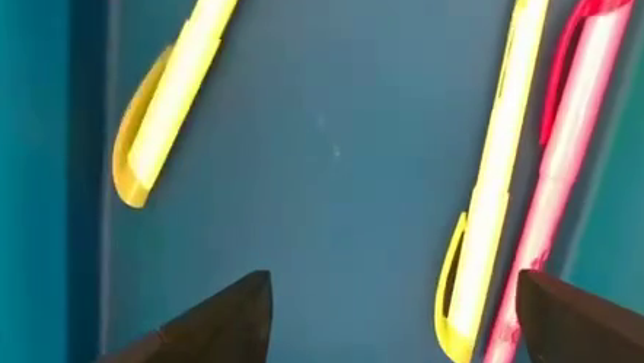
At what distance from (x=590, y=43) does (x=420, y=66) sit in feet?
0.166

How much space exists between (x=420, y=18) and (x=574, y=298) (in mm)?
98

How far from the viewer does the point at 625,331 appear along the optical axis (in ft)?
0.225

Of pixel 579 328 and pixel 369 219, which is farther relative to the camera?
pixel 369 219

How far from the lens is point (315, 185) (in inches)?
6.47

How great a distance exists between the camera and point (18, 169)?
14.3 cm

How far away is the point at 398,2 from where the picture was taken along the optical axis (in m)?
0.148

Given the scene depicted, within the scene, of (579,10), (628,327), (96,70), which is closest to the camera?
(628,327)

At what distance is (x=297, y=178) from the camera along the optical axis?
164 mm

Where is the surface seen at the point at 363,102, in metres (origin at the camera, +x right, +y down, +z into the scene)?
(0.014, -0.026, 0.156)

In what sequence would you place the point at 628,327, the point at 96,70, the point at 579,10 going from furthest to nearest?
the point at 96,70, the point at 579,10, the point at 628,327

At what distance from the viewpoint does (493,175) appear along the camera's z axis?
145mm

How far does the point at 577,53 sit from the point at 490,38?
0.086 feet

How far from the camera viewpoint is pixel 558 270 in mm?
157

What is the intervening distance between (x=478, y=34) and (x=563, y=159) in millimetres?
47

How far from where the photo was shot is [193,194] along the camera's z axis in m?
0.169

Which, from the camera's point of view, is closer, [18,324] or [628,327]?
[628,327]

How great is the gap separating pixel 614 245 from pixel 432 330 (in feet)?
0.230

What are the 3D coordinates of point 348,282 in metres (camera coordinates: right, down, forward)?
(0.010, 0.037, 0.171)

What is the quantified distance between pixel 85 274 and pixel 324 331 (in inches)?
3.54

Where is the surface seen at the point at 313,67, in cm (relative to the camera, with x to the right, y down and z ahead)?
(-0.2, -3.6, 15.5)

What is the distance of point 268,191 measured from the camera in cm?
16.6
